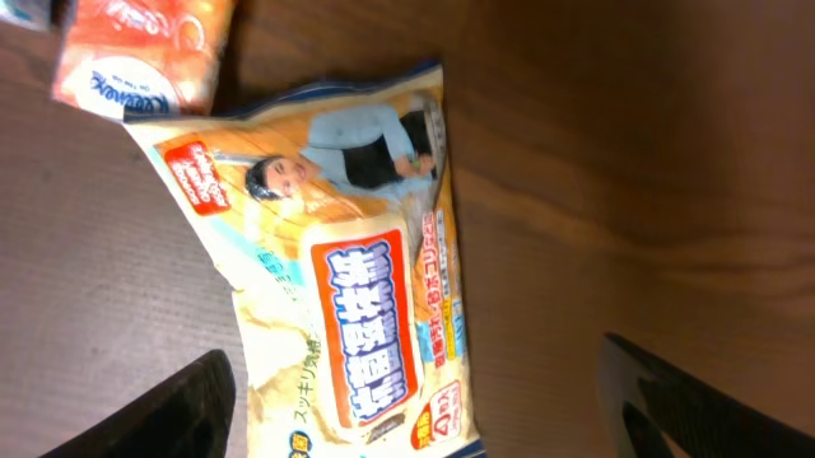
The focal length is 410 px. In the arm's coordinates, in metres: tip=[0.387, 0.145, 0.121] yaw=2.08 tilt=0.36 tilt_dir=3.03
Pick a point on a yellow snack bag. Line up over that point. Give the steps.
Yellow snack bag: pixel (307, 182)
Going straight down, the gripper lands at: (362, 284)
Gap right in the picture ≈ -0.021 m
Gap up in the picture ≈ 0.042 m
Picture right, in the arm's axes = (cos(yaw), sin(yaw)) = (cos(2.08), sin(2.08)) = (-0.487, 0.873)
Picture up, in the arm's axes = (-sin(yaw), cos(yaw)) = (-0.873, -0.487)
Move = gap right * picture right + gap up * picture up = -0.021 * (-0.487, 0.873) + 0.042 * (-0.873, -0.487) = (-0.026, -0.039) m
Target = tip + move = (0.387, 0.145) + (-0.026, -0.039) = (0.361, 0.106) m
Distance to move = sqrt((-0.026)^2 + (-0.039)^2) = 0.047 m
Lined up before moving (within 0.02 m)? 0.047 >= 0.02, so no
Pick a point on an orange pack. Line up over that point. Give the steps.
Orange pack: pixel (143, 43)
Going straight down, the gripper lands at: (362, 284)
Gap right in the picture ≈ -0.081 m
Gap up in the picture ≈ 0.095 m
Picture right, in the arm's axes = (cos(yaw), sin(yaw)) = (cos(2.08), sin(2.08)) = (-0.487, 0.873)
Picture up, in the arm's axes = (-sin(yaw), cos(yaw)) = (-0.873, -0.487)
Move = gap right * picture right + gap up * picture up = -0.081 * (-0.487, 0.873) + 0.095 * (-0.873, -0.487) = (-0.043, -0.117) m
Target = tip + move = (0.387, 0.145) + (-0.043, -0.117) = (0.344, 0.028) m
Distance to move = sqrt((-0.043)^2 + (-0.117)^2) = 0.125 m
Lined up before moving (within 0.02 m)? 0.125 >= 0.02, so no
